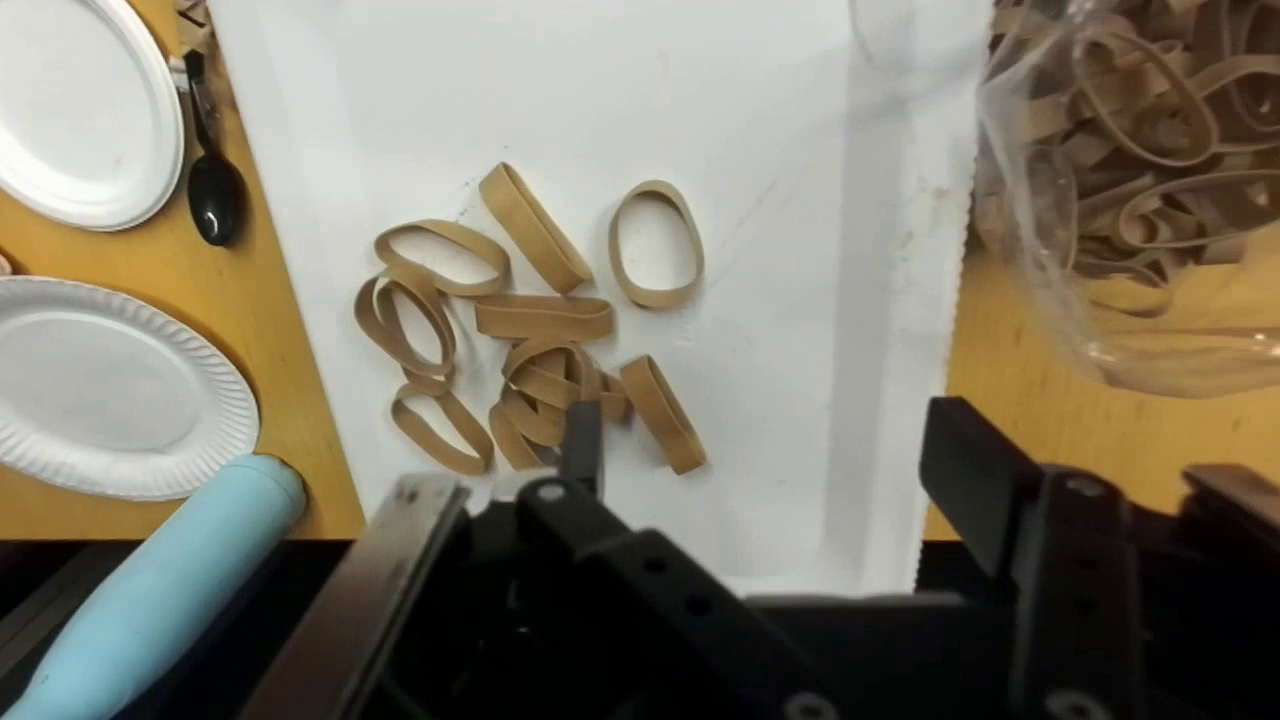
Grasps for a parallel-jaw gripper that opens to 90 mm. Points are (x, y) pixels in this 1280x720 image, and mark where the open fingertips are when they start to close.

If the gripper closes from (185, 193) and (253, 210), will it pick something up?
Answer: Yes

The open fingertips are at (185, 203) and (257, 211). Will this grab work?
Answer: Yes

